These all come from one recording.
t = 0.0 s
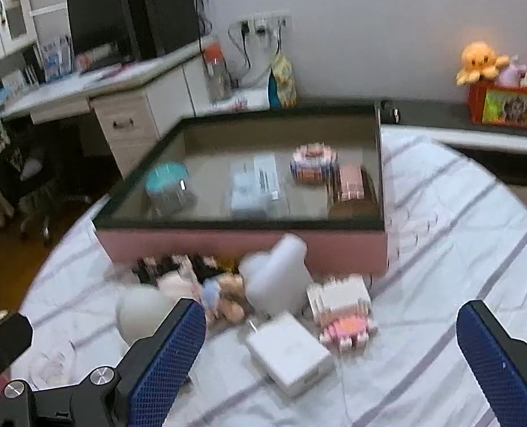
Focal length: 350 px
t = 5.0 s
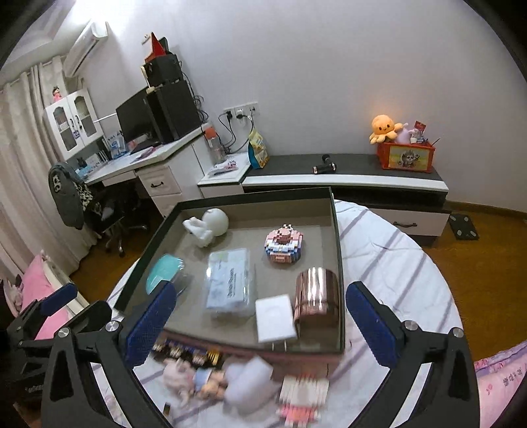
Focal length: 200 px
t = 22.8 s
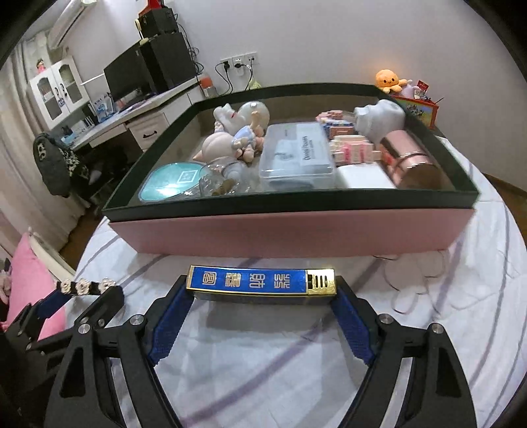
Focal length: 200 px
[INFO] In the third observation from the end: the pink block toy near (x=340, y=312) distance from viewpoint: 23 centimetres.
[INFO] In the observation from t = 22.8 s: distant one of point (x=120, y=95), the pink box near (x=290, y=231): Point (x=120, y=95).
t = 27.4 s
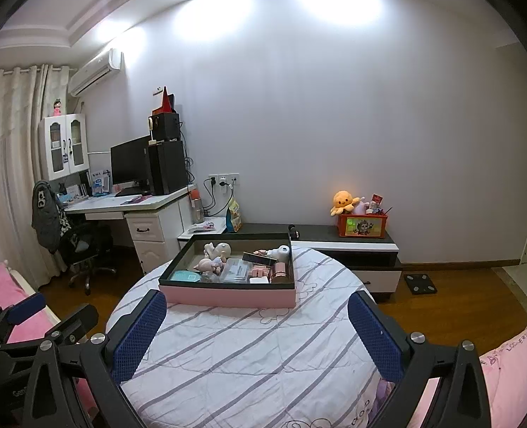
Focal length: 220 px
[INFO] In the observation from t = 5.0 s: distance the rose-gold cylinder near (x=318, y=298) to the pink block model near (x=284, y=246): 10 centimetres.
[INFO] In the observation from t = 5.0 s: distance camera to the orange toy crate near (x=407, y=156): 83 centimetres.
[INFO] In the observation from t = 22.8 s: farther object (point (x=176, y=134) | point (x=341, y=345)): Point (x=176, y=134).
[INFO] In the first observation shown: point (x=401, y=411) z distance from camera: 18 centimetres.
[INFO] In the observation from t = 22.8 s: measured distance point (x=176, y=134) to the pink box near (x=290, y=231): 21 centimetres.
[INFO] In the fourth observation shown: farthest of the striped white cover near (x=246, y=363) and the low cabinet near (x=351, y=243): The low cabinet.
